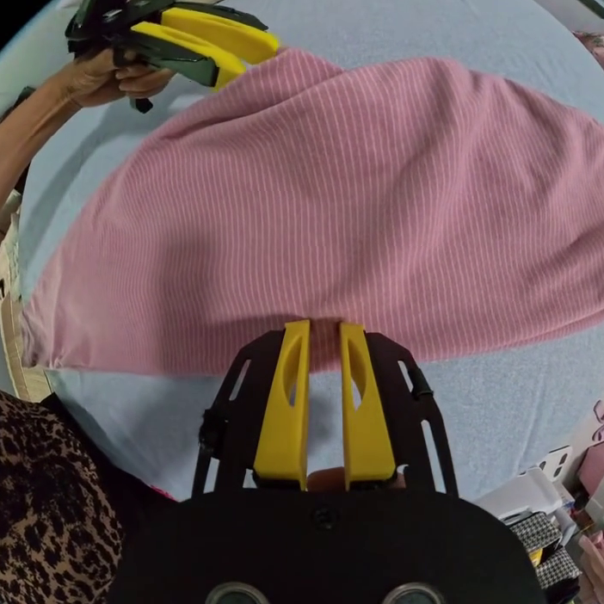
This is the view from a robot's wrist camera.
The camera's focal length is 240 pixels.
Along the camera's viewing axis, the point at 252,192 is 18.3 cm out.
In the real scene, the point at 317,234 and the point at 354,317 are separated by 6.8 cm, point to point.
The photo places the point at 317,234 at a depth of 17.6 cm.
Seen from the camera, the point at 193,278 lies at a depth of 20.5 cm.
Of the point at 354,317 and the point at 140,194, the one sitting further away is the point at 140,194.
